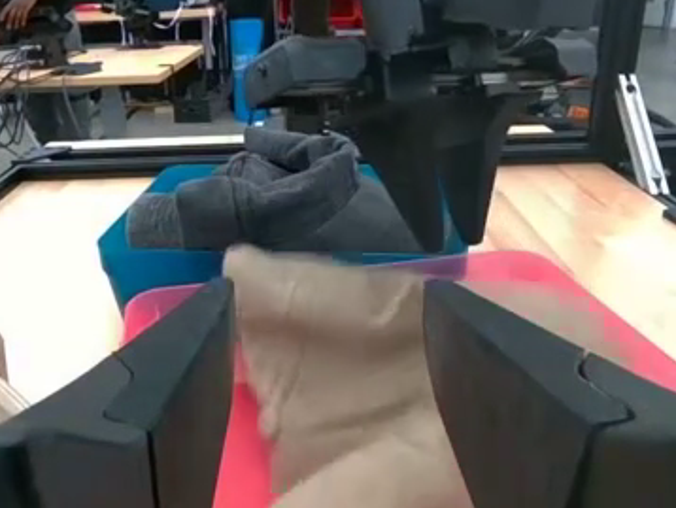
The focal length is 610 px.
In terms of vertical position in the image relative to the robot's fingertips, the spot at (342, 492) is further down.
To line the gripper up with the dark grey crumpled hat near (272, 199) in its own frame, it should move 14 mm left and 84 mm down.
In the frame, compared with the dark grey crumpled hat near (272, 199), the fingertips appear lower.
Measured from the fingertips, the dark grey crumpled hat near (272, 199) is 309 mm away.
